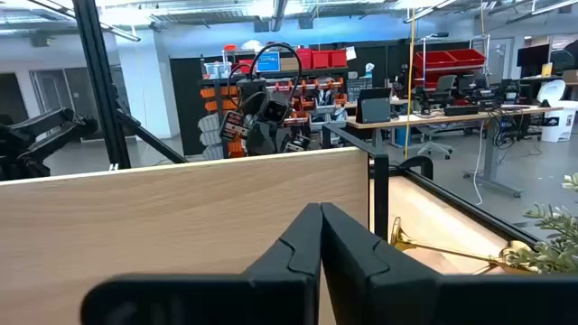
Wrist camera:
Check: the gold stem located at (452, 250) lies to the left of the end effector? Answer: No
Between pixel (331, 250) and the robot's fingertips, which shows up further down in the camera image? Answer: Pixel (331, 250)
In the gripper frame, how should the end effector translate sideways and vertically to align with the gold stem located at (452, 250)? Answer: 0.233 m to the right, 0.220 m down
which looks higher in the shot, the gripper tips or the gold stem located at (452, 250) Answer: The gripper tips
